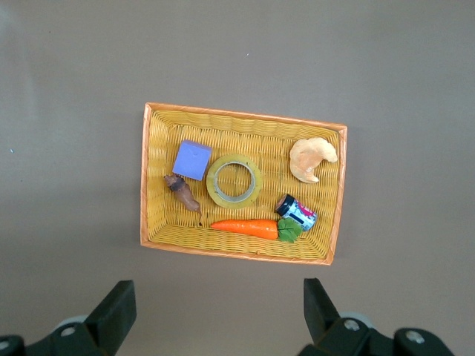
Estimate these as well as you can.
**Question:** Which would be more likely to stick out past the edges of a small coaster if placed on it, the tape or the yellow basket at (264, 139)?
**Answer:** the yellow basket

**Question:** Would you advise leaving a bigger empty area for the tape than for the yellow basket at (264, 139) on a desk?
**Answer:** no

